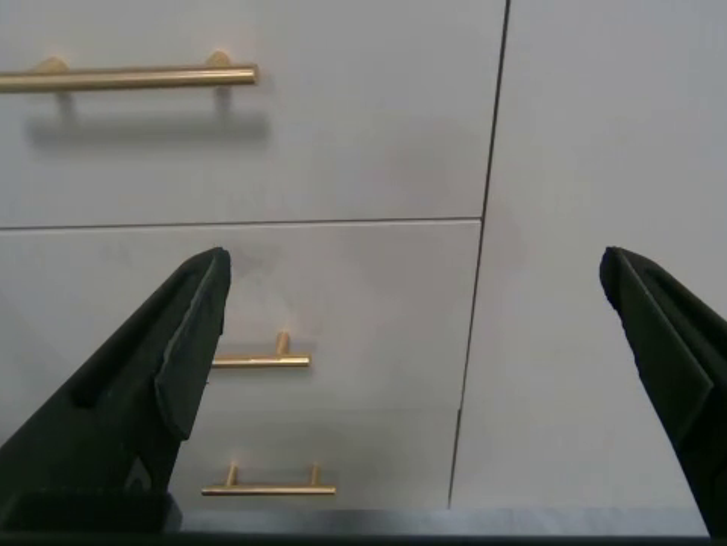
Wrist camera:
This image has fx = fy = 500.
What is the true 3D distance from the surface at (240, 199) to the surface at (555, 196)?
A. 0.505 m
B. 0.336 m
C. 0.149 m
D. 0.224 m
D.
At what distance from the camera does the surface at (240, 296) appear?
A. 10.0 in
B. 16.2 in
B.
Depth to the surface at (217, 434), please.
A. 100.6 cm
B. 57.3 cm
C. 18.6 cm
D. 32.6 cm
B.
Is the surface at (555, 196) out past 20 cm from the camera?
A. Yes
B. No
A.
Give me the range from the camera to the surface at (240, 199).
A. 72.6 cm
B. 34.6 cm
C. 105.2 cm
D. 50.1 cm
B.
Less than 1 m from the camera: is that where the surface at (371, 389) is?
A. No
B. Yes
B.
